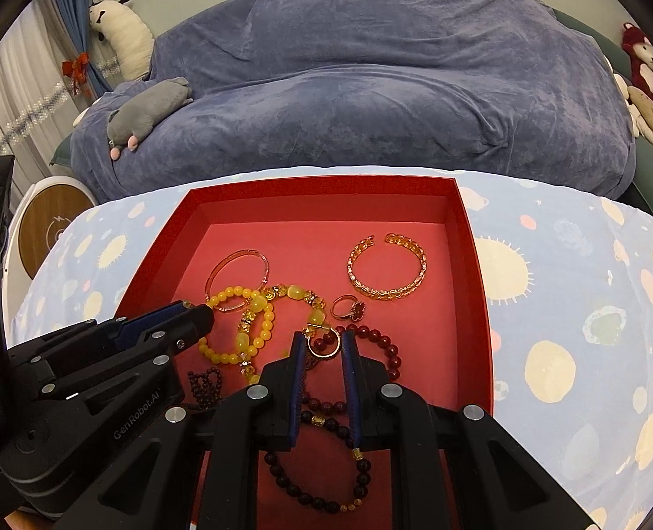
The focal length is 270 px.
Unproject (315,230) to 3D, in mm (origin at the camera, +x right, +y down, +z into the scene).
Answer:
(-10, -31, 236)

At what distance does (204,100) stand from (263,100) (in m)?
0.430

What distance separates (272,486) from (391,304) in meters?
0.143

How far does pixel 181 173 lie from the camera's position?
0.760 m

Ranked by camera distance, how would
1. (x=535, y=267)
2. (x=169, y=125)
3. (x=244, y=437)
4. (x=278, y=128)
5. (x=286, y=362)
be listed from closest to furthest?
(x=244, y=437) < (x=286, y=362) < (x=535, y=267) < (x=278, y=128) < (x=169, y=125)

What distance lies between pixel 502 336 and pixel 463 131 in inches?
24.26

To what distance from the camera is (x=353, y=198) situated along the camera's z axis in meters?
0.215

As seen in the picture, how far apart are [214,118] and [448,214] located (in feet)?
2.619

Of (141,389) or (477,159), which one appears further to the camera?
(477,159)

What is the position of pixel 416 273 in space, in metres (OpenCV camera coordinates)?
(0.067, 0.006, 0.192)

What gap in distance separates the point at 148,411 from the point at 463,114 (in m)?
0.766

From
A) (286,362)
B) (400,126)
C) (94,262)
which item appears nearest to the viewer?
(286,362)

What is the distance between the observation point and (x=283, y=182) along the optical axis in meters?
0.215

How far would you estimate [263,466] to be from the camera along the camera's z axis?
0.124 metres

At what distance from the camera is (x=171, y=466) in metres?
0.042

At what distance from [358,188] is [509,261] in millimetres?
139

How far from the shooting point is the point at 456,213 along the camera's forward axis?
17.5cm

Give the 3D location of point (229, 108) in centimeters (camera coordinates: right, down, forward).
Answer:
(-31.5, -51.6, 72.9)

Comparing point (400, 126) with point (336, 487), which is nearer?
point (336, 487)

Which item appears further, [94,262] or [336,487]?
[94,262]

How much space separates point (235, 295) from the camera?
0.674ft

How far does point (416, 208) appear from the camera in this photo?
211 mm

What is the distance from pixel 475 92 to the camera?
0.557 meters
